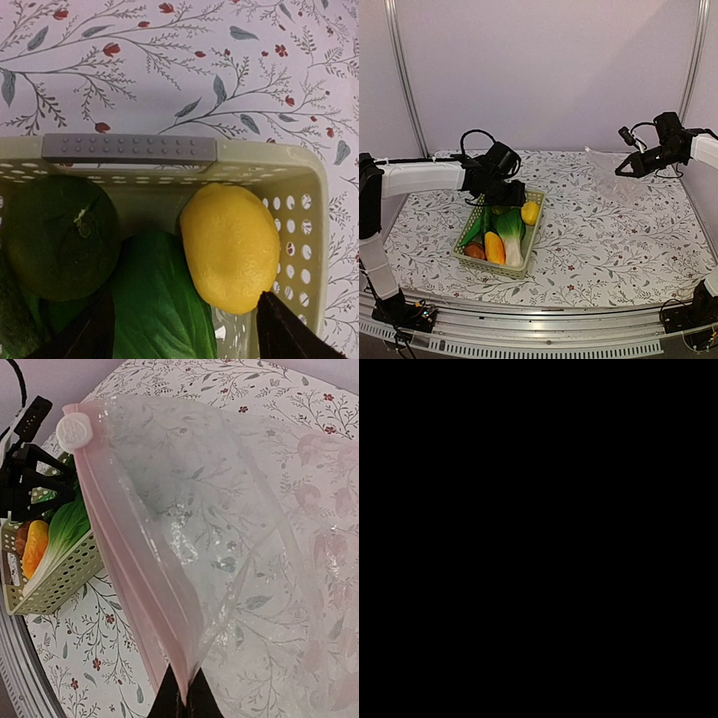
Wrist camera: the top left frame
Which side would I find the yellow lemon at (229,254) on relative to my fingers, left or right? Right
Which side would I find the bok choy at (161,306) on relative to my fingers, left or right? Left
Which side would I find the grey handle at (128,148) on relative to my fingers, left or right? Left
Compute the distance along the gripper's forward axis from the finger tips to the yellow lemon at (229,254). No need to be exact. About 38 mm
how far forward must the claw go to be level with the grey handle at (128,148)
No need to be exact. About 40 mm
